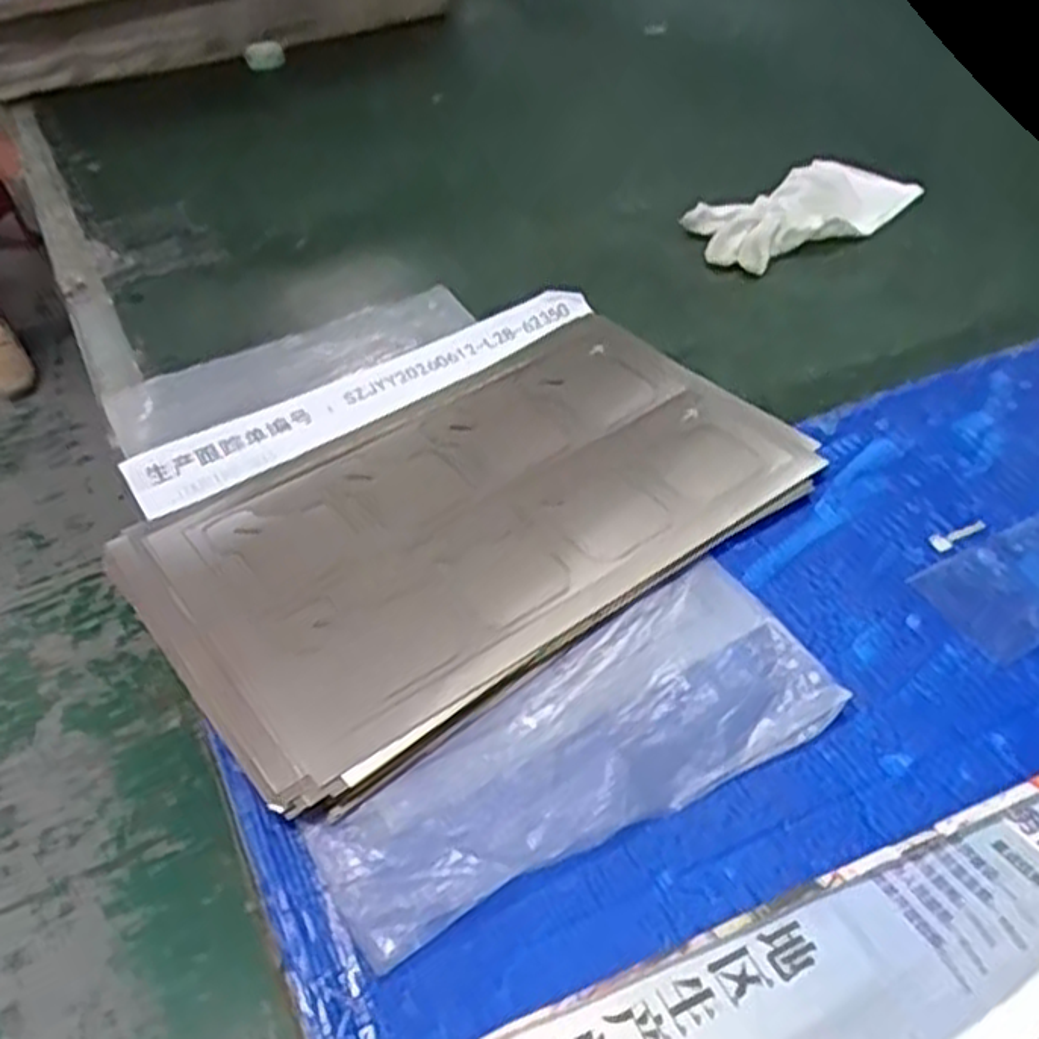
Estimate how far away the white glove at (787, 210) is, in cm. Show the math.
Edges: (707, 263), (921, 185)
Real size ≈ 16.1 cm
Size in pixels = √((921 − 707)² + (263 − 185)²) = 228 px
Focal length ≈ 1010 px
Distance = focal length × real size ÷ size in pixels = 1010 × 16.1 ÷ 228 = 71.3 cm
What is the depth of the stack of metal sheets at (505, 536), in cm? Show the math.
Edges: (248, 778), (785, 423)
Real size ≈ 31.9 cm
Size in pixels = √((785 − 248)² + (778 − 423)²) = 644 px
Distance = focal length × real size ÷ size in pixels = 1010 × 31.9 ÷ 644 = 50.0 cm
